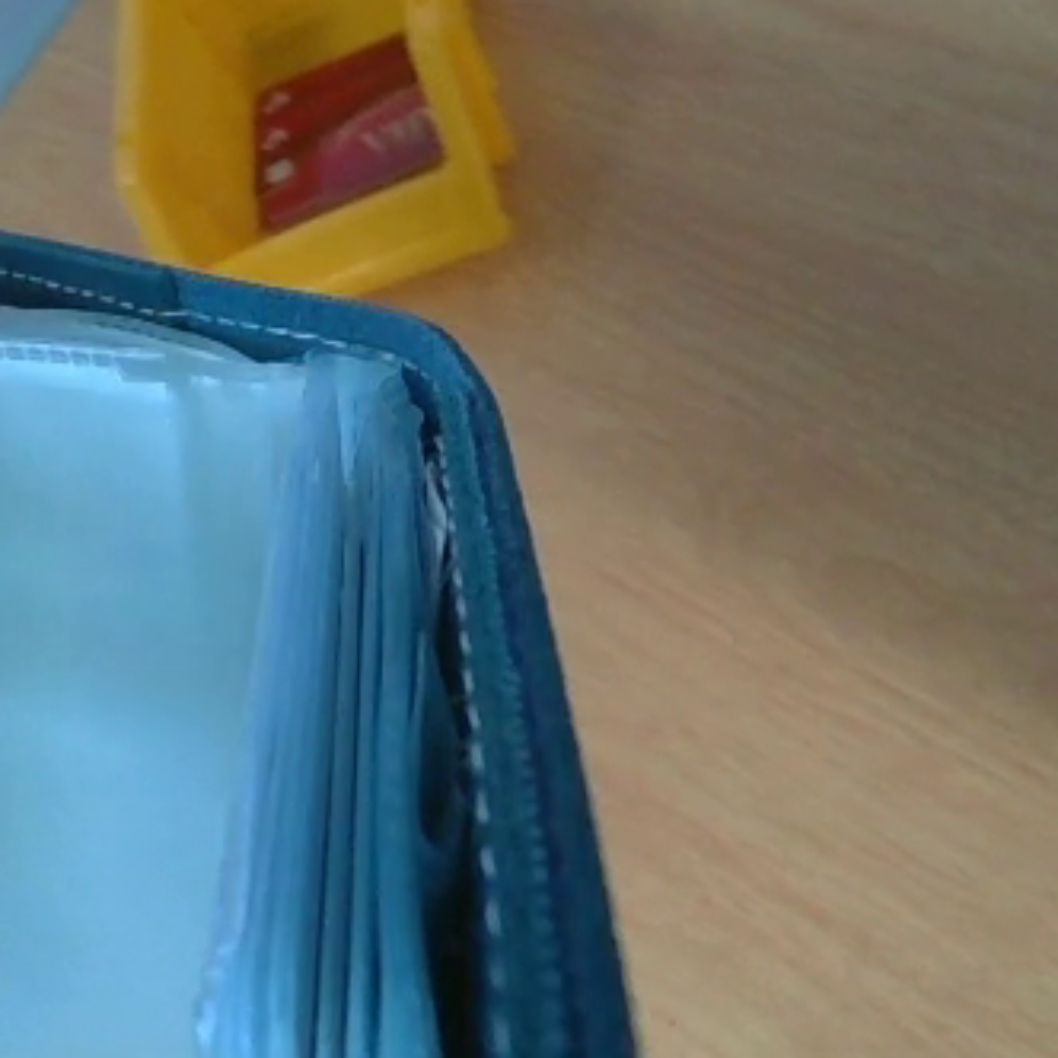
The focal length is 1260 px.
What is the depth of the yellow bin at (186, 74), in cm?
43.7
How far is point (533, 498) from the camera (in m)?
0.407
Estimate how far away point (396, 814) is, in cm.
7.0
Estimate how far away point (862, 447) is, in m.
0.363
